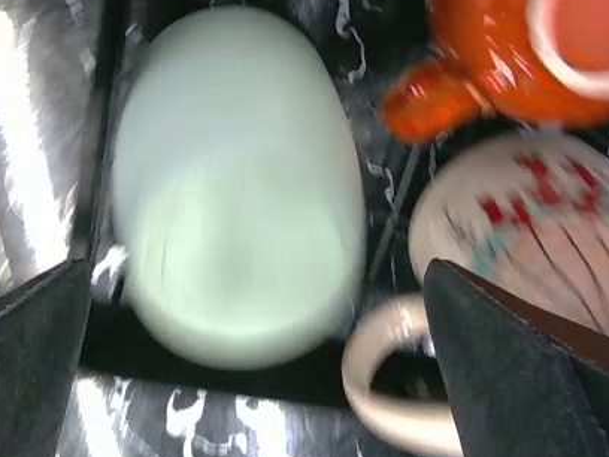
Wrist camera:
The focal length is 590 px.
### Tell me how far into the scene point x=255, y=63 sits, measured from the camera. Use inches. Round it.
6 in

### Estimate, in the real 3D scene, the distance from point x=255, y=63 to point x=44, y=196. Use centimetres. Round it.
15 cm

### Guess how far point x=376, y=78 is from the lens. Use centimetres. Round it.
25 cm

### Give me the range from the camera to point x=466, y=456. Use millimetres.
125 mm

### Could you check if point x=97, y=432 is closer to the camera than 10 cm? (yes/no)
No

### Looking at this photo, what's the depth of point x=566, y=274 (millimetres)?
176 mm

